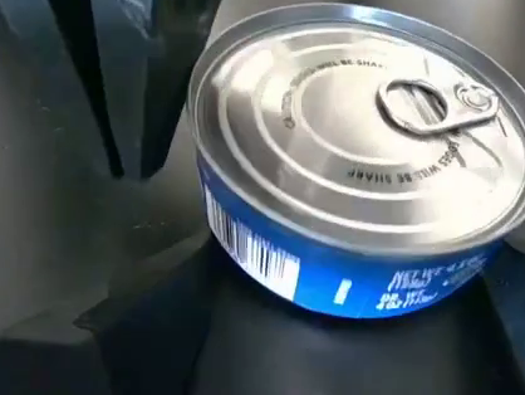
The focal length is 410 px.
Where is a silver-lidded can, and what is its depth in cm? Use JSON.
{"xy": [371, 136], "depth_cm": 8.9}
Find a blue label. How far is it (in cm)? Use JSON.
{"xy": [340, 283], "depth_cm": 8.3}
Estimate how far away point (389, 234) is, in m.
0.075
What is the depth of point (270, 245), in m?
0.081
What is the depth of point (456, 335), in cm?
10.2
